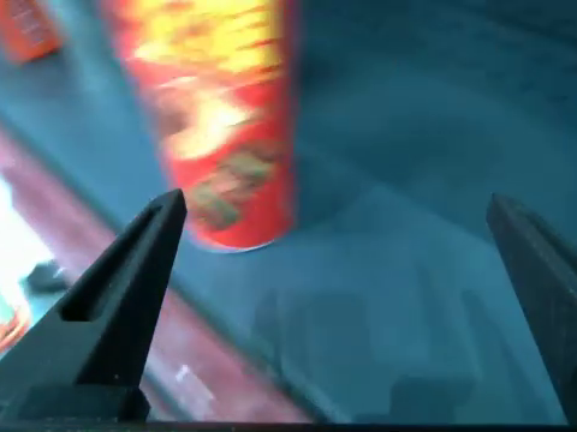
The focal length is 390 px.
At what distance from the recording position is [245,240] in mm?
232

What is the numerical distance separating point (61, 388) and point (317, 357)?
0.16m

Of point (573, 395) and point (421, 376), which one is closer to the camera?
point (573, 395)

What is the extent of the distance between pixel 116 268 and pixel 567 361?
0.10 m

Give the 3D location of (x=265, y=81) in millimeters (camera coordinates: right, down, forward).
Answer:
(-9, -55, 160)

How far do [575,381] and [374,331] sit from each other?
13.9cm

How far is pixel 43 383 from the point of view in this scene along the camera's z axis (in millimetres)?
63

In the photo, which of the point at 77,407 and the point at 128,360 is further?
the point at 128,360

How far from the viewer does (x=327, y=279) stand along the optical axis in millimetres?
232

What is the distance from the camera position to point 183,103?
0.17m

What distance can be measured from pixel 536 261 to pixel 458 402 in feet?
0.42

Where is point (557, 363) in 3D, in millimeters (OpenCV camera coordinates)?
(59, 32, 82)

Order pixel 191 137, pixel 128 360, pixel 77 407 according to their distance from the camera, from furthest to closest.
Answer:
pixel 191 137
pixel 128 360
pixel 77 407

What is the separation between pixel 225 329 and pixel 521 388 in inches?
6.07

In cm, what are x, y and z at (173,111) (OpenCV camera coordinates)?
(-4.8, -4.5, 16.9)

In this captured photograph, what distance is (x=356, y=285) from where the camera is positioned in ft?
0.75

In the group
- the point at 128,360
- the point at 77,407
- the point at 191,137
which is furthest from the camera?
the point at 191,137

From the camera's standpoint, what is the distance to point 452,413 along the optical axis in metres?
0.18

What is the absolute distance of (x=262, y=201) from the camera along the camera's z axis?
213 mm

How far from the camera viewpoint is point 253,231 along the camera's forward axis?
0.23 m

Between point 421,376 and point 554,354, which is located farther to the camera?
point 421,376

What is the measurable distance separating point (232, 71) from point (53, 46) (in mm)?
313

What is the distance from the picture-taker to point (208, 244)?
0.24m
